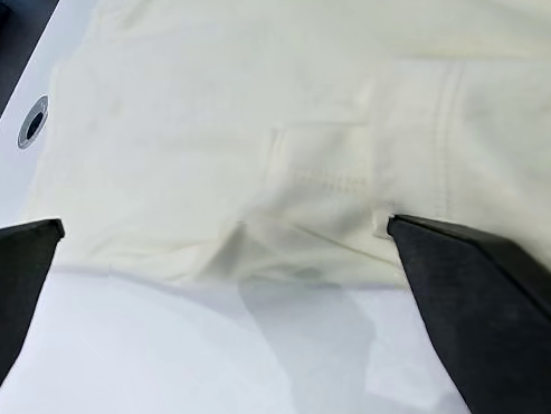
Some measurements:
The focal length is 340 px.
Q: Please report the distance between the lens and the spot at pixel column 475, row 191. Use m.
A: By my estimate, the spot at pixel column 475, row 191 is 0.093 metres from the camera.
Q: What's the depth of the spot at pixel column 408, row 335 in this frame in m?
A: The distance between the lens and the spot at pixel column 408, row 335 is 0.108 metres.
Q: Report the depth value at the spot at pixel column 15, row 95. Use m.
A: In this image, the depth of the spot at pixel column 15, row 95 is roughly 0.419 metres.
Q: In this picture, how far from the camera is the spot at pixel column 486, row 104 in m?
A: The distance from the camera to the spot at pixel column 486, row 104 is 0.096 metres.
